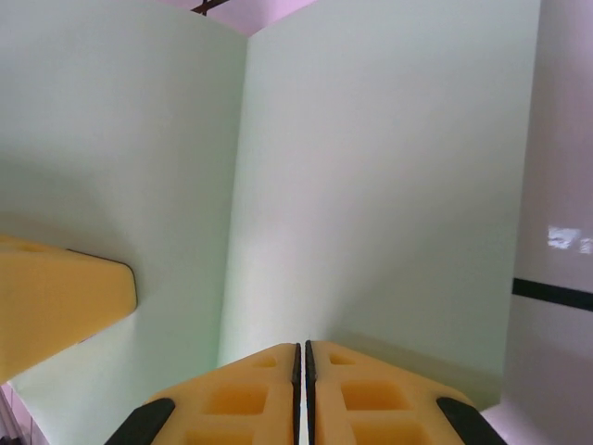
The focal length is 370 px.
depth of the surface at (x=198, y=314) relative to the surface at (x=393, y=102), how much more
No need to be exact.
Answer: 4 cm
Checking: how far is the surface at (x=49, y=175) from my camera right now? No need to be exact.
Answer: 10 cm
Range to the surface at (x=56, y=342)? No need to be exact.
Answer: 10 cm
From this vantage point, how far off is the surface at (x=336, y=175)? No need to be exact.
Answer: 10 cm
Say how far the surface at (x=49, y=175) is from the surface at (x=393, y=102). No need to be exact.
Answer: 10 cm
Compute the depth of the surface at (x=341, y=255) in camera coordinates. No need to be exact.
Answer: 10 cm
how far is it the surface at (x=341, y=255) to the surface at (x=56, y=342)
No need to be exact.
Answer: 8 cm
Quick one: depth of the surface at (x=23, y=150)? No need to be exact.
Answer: 10 cm
